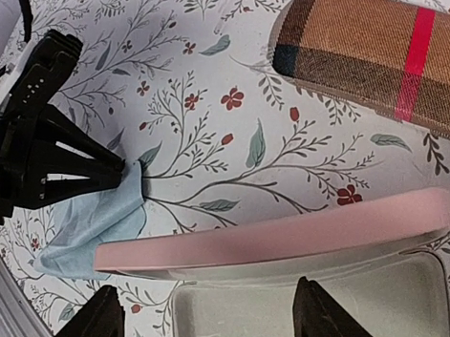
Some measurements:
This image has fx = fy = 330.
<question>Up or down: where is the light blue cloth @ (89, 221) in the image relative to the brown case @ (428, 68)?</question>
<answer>Down.</answer>
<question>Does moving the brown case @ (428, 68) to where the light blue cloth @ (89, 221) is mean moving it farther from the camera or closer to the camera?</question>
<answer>Farther.</answer>
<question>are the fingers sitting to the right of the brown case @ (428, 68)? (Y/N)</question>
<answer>N.</answer>
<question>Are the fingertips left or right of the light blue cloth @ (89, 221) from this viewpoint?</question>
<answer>Right.</answer>
